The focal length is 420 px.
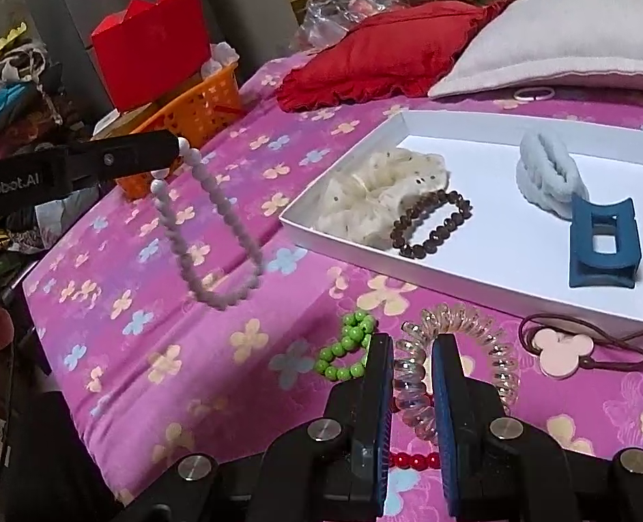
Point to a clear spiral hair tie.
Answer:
(412, 367)

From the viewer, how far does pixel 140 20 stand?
0.541 meters

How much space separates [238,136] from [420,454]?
0.631m

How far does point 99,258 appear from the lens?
0.588m

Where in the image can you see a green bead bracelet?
[348, 347]

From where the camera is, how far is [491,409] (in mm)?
78

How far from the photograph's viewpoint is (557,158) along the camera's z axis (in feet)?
0.907

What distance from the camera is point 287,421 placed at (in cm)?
26.5

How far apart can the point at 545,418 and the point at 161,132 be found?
24.6cm

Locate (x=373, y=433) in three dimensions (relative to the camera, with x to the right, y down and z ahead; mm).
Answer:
(9, 34, 77)

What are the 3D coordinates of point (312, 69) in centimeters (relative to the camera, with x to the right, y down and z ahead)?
(-2.7, -34.0, 70.3)

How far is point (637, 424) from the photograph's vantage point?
165mm

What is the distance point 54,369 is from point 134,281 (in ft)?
0.514

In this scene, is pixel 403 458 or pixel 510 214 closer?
pixel 403 458

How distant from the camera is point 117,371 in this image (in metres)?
0.373

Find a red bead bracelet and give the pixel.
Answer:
(413,460)

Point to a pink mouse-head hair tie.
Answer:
(563,351)

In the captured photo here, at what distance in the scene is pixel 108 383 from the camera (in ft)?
1.197

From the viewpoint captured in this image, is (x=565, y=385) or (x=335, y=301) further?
(x=335, y=301)

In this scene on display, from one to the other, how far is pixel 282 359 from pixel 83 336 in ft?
0.989

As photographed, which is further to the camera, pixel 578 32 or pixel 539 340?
pixel 578 32
